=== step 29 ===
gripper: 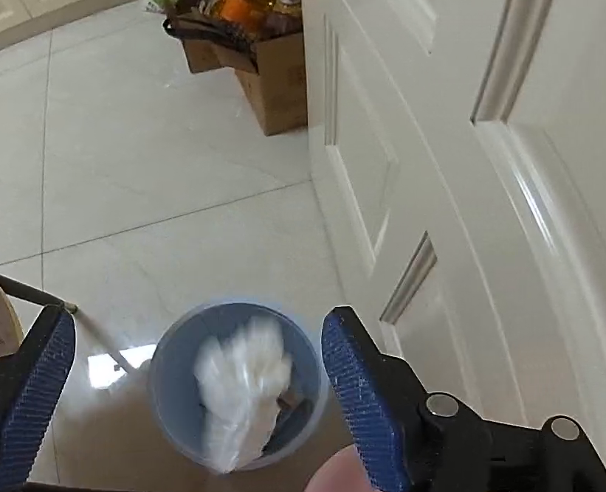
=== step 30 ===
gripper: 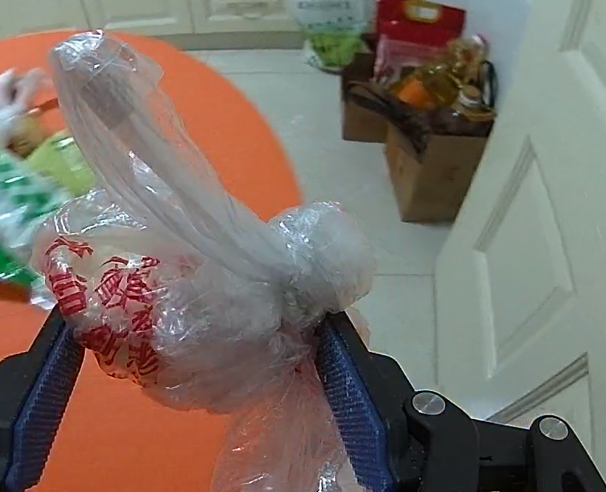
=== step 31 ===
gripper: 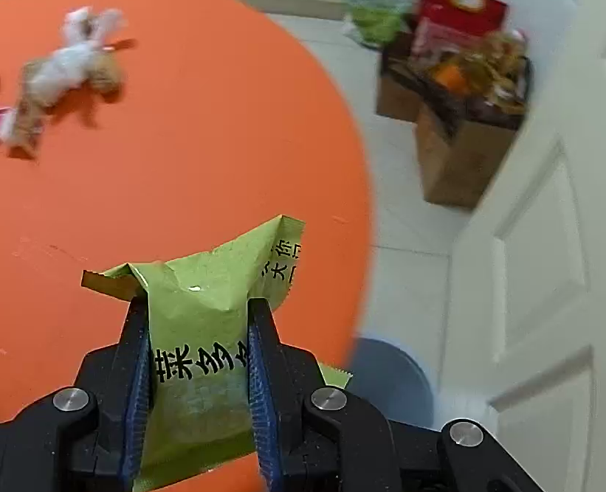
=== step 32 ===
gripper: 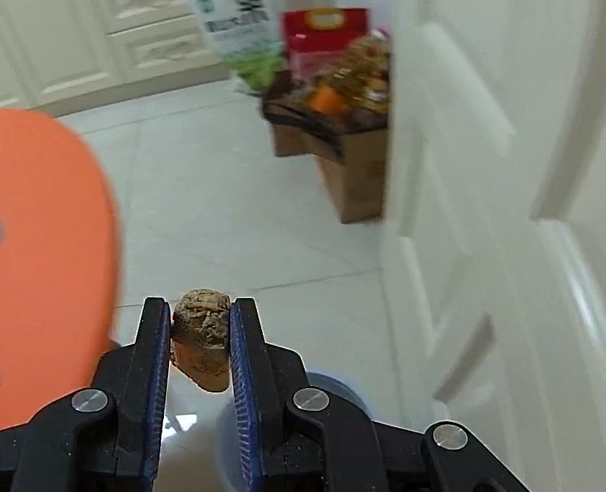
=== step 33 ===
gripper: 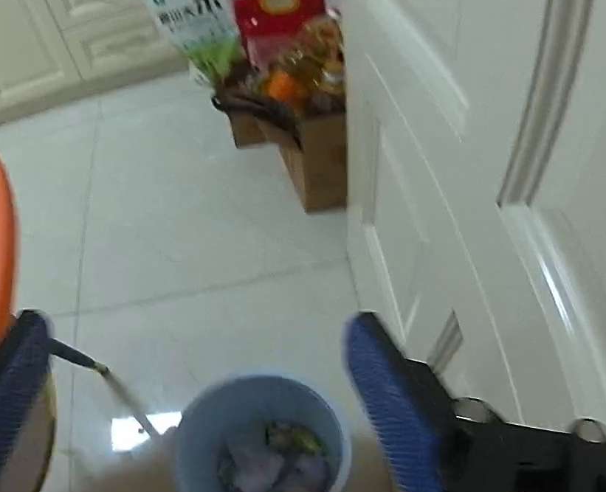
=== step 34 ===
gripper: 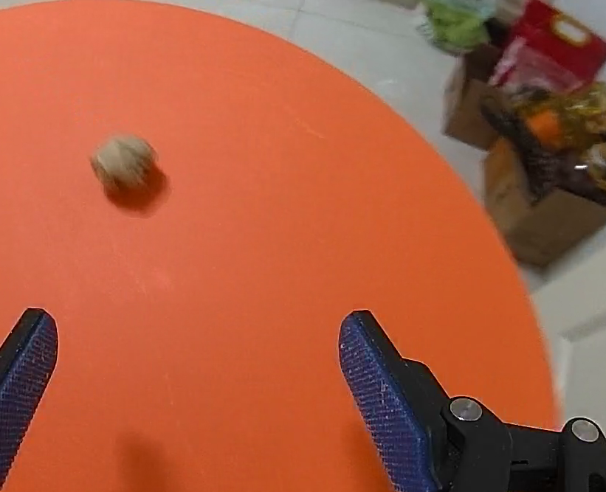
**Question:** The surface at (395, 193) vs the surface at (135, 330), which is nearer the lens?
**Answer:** the surface at (135, 330)

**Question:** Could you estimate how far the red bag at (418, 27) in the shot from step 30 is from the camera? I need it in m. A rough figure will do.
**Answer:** 1.10 m

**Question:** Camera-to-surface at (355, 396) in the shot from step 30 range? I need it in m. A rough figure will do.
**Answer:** 0.09 m

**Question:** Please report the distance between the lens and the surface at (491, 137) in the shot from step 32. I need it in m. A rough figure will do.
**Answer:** 0.40 m

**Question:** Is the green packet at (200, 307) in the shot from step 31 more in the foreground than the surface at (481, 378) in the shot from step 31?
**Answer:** yes

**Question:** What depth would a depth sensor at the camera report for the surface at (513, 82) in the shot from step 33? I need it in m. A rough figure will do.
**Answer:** 0.23 m

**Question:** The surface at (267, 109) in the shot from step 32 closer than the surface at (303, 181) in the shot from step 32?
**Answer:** yes

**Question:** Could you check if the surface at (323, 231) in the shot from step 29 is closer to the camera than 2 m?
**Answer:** yes

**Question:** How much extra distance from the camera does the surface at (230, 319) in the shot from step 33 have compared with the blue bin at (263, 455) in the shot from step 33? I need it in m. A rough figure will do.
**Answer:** 0.26 m

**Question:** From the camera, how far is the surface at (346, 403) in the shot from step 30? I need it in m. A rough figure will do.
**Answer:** 0.09 m

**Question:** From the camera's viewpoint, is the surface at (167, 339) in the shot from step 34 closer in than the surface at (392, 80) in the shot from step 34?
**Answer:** yes

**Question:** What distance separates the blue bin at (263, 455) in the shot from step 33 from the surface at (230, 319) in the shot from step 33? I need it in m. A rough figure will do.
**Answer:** 0.35 m

